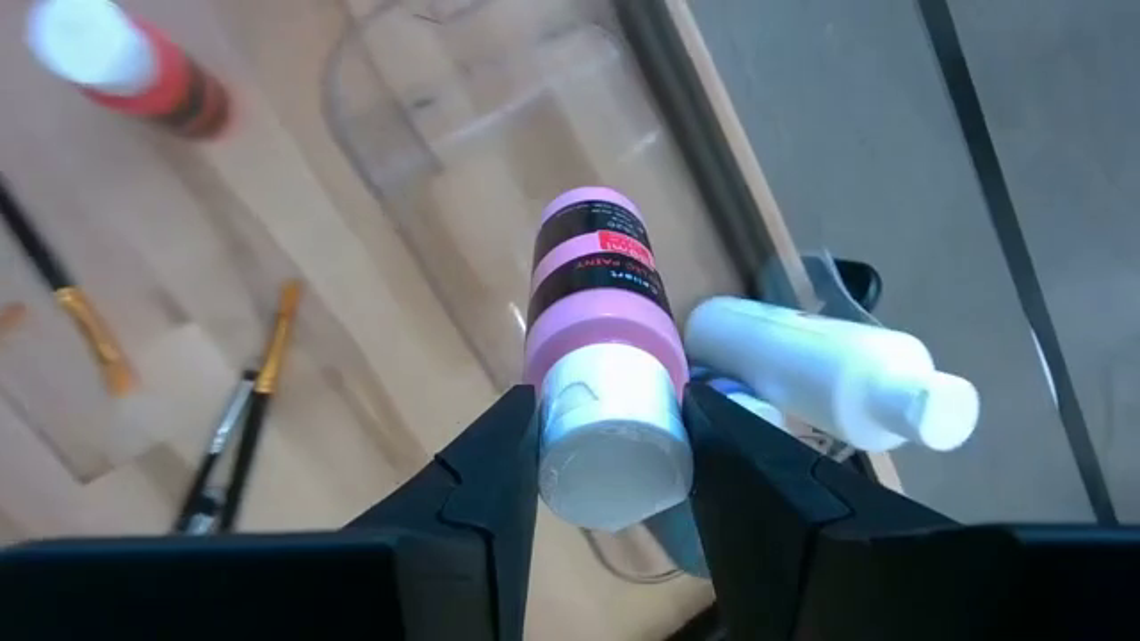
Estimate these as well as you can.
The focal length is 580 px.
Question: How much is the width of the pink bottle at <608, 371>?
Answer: 0.030 m

